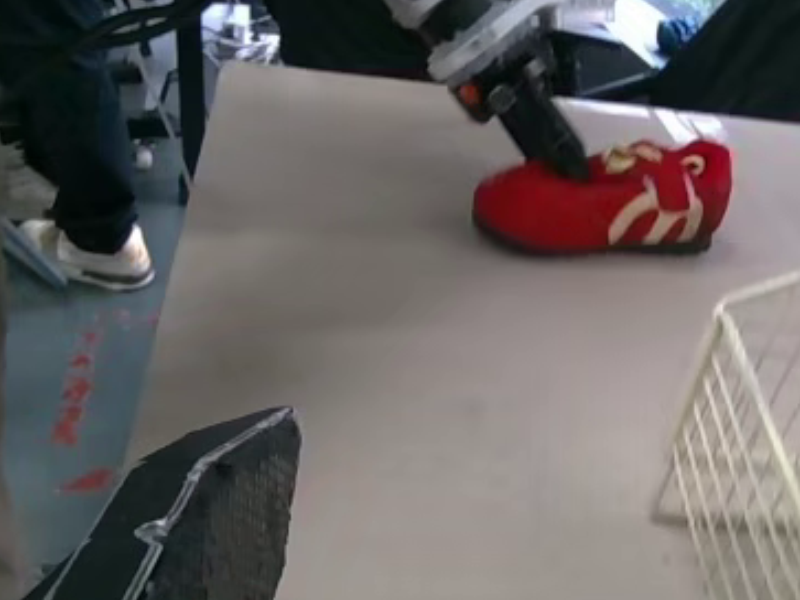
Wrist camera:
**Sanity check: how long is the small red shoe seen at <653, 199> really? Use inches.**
6

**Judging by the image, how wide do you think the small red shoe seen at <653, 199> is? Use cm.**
6

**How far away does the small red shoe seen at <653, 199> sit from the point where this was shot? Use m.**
0.49

